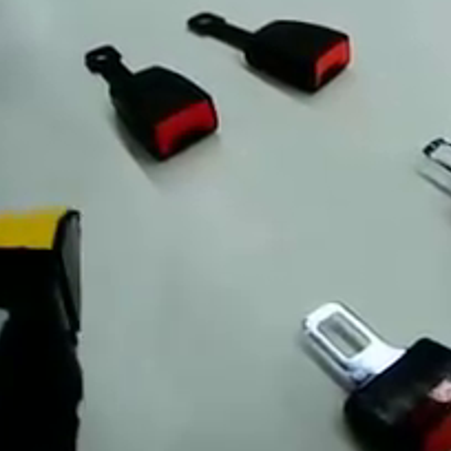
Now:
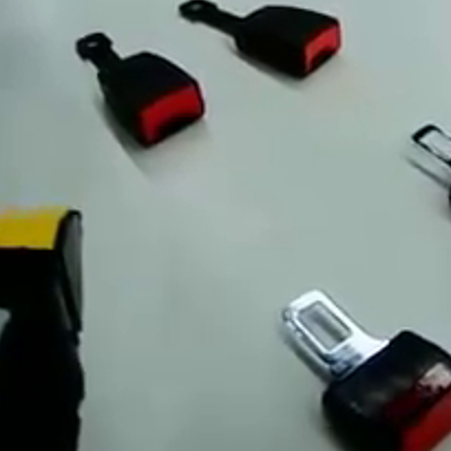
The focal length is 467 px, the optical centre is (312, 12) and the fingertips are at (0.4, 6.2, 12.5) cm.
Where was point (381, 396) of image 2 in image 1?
[405, 402]
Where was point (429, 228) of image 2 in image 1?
[441, 239]
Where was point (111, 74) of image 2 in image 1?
[123, 88]
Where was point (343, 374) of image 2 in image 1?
[364, 382]
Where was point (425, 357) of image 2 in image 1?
[444, 362]
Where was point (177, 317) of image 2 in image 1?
[193, 328]
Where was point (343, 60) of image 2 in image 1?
[352, 74]
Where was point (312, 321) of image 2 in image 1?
[332, 332]
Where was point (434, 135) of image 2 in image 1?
[444, 149]
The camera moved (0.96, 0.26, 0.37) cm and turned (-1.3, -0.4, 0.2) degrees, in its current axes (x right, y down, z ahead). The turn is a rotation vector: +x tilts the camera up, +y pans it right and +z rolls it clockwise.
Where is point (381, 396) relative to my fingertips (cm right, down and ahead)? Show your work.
Match in image 1: (405, 402)
Lens distortion: too large to triangulate
Depth ≈ 11.8 cm
Right of the camera ≈ 2.4 cm
Down from the camera ≈ 13.2 cm
Offset = (right, down, depth) − fingertips = (2.4, 13.2, 11.8) − (0.4, 6.2, 12.5) = (2.0, 7.0, -0.7) cm
Between the fingers? no
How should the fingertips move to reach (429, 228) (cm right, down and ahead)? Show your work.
Match in image 1: (441, 239)
Lens distortion: too large to triangulate
Depth ≈ 22.0 cm
Right of the camera ≈ 6.1 cm
Down from the camera ≈ 11.3 cm
Offset = (right, down, depth) − fingertips = (6.1, 11.3, 22.0) − (0.4, 6.2, 12.5) = (5.7, 5.1, 9.5) cm
Between the fingers? no
